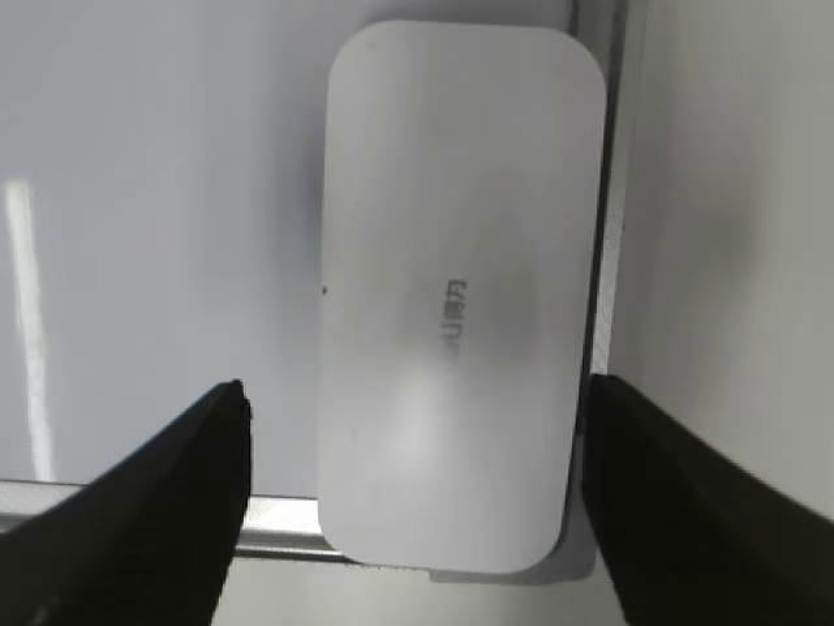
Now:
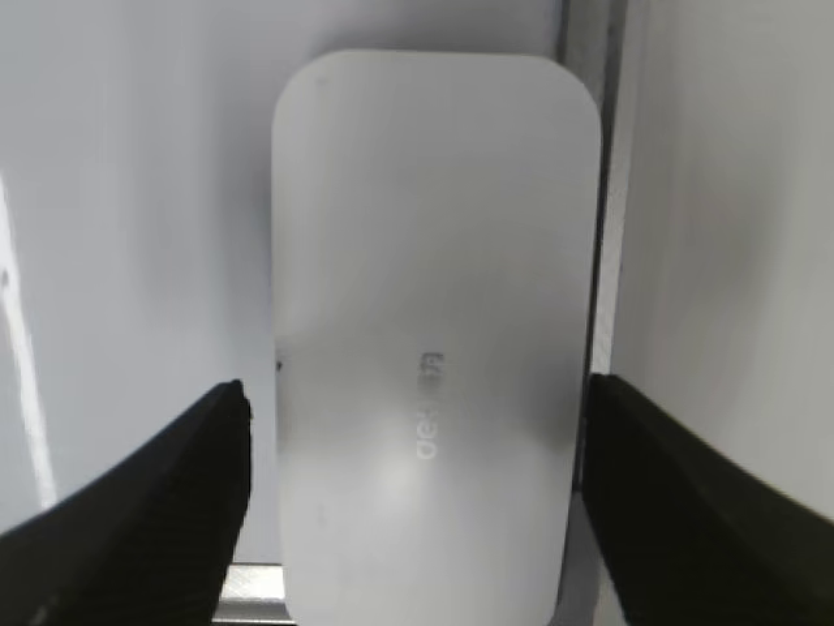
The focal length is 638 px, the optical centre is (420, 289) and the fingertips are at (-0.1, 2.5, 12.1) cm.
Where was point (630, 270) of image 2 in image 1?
[629, 258]
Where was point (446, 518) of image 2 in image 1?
[461, 447]
